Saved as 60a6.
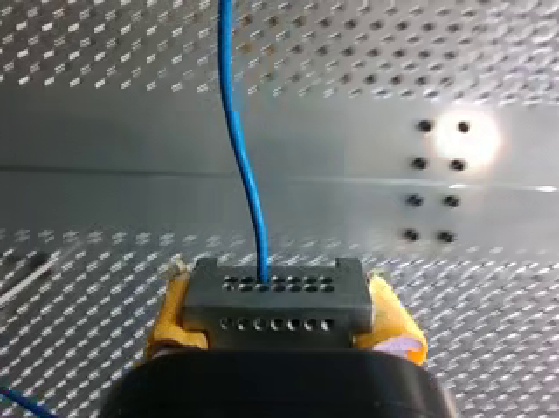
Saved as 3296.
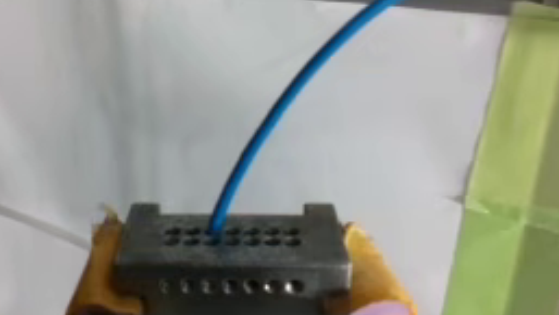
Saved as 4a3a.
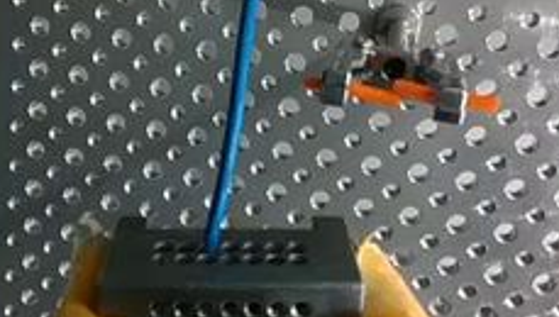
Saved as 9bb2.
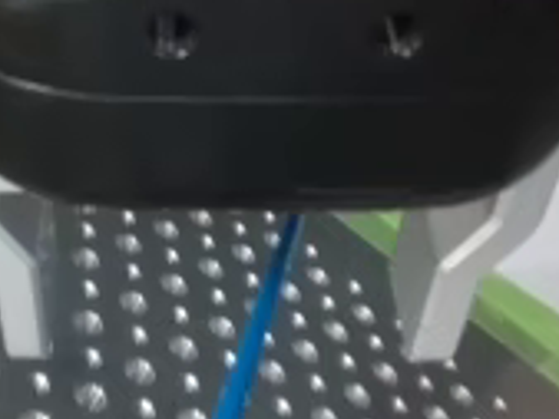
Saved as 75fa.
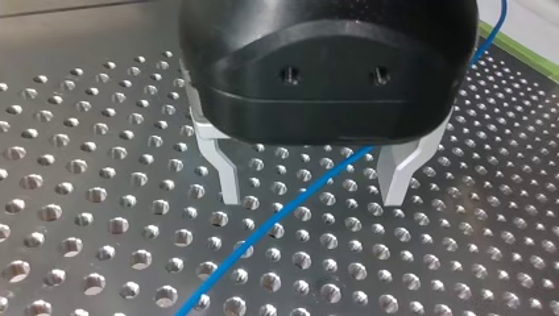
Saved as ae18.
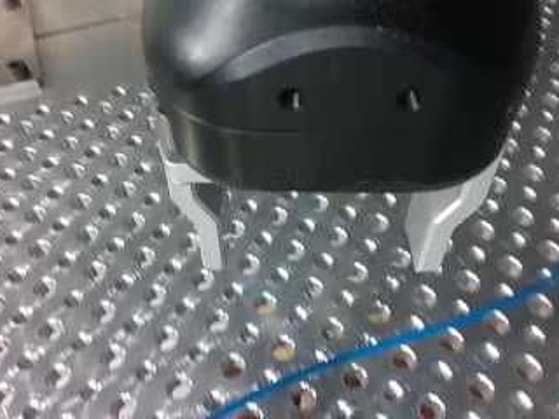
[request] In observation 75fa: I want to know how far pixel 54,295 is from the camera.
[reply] 15.1 centimetres
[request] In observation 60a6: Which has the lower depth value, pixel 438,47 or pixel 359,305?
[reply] Pixel 359,305
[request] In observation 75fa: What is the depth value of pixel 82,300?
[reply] 15.3 centimetres
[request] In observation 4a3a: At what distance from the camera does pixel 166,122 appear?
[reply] 33.8 centimetres
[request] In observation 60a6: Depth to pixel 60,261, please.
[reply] 44.4 centimetres
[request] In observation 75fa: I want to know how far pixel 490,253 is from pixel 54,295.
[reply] 21.8 centimetres
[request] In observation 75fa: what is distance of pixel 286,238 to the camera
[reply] 19.7 centimetres
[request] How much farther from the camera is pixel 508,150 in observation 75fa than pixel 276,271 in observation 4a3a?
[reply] 18.2 centimetres
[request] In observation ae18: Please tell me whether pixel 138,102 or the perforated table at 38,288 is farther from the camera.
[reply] Pixel 138,102
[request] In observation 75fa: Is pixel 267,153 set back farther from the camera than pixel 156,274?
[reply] Yes
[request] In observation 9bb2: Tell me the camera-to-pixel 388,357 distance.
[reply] 32.3 centimetres
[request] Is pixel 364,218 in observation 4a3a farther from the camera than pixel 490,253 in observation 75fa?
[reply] Yes
